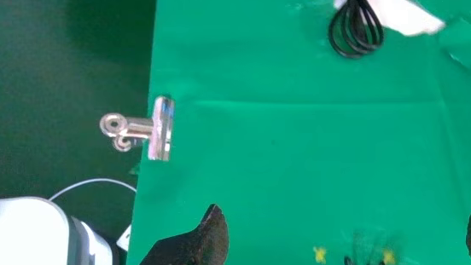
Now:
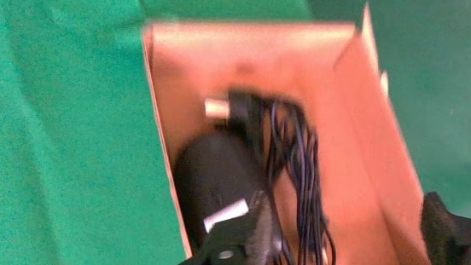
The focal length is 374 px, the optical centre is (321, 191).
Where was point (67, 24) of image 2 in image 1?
[456, 59]
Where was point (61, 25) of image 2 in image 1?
[453, 60]
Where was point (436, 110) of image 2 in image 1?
out of view
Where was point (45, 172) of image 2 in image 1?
[452, 138]
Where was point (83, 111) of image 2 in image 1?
[467, 107]
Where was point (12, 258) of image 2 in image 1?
[441, 180]
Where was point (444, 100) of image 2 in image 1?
out of view
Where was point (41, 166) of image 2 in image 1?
[450, 135]
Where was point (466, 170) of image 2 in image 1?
out of view
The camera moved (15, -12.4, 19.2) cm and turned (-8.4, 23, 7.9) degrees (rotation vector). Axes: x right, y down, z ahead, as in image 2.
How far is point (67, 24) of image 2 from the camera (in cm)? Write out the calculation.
In image 1: (456, 59)
Lens distortion: small
Without the rotation = (456, 59) rotated by (8.4, -23, -7.9) degrees = (281, -6)
Disparity in x = 281 - 67 = 214 px
Pixels from centre = 281 - 321 = -40 px
Depth = (focal length * move right - pixels from centre * move ahead) / disparity = (374 * 15 - (-40) * 19.2) / 214 = (5610 - (-768)) / 214 = 6378 / 214 = 29.8 cm
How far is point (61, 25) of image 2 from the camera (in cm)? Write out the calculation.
In image 1: (453, 60)
Lens distortion: small
Without the rotation = (453, 60) rotated by (8.4, -23, -7.9) degrees = (278, -5)
Disparity in x = 278 - 61 = 217 px
Pixels from centre = 278 - 321 = -43 px
Depth = (focal length * move right - pixels from centre * move ahead) / disparity = (374 * 15 - (-43) * 19.2) / 217 = (5610 - (-825.6)) / 217 = 6435.6 / 217 = 29.7 cm
